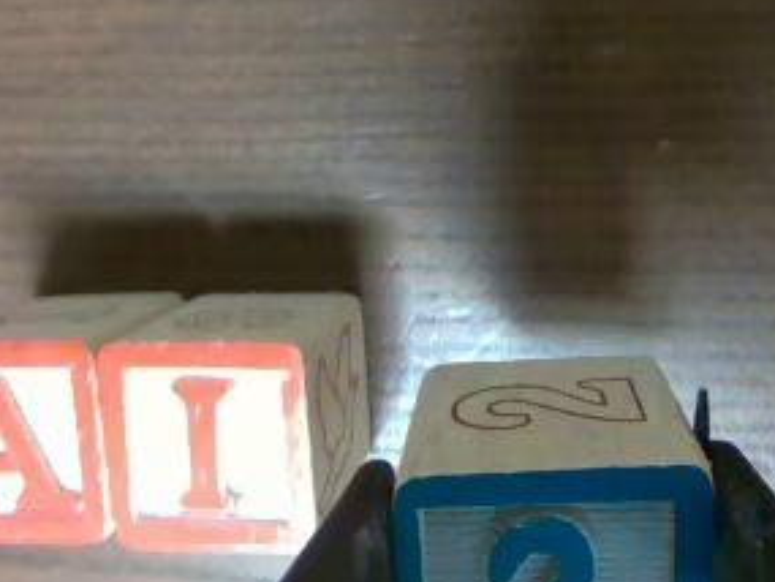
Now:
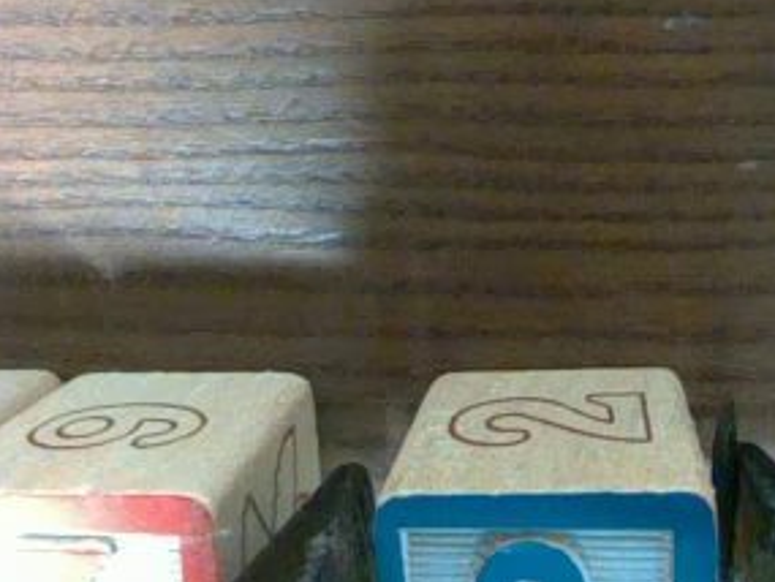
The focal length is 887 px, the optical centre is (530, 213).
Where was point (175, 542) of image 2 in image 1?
[277, 376]
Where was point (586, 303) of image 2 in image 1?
[553, 244]
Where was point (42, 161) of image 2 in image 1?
[177, 146]
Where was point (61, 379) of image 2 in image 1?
[186, 298]
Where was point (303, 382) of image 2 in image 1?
[354, 298]
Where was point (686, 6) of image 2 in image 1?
[619, 36]
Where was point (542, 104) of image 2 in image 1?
[521, 104]
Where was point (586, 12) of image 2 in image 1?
[550, 40]
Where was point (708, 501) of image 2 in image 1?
on the gripper
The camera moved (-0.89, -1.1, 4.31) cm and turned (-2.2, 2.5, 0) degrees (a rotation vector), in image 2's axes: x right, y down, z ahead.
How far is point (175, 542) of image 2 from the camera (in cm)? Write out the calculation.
Same point in image 1: (277, 376)
Lens distortion: small
Without the rotation = (277, 376) rotated by (2.2, -2.5, 0) degrees = (236, 343)
Shift in y = 343 - 542 = -199 px
Pixels from centre = 343 - 213 = 130 px
Depth = (focal length * move down - pixels from centre * move ahead) / shift = (887 * (-1.1) - 130 * 4.31) / (-199) = (-975.7 - 560.3) / (-199) = -1536 / (-199) = 7.7 cm
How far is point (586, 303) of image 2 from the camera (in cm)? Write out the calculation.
Same point in image 1: (553, 244)
Lens distortion: small
Without the rotation = (553, 244) rotated by (2.2, -2.5, 0) degrees = (514, 210)
Shift in y = 210 - 303 = -93 px
Pixels from centre = 210 - 213 = -3 px
Depth = (focal length * move down - pixels from centre * move ahead) / shift = (887 * (-1.1) - (-3) * 4.31) / (-93) = (-975.7 - (-12.93)) / (-93) = -962.77 / (-93) = 10.4 cm
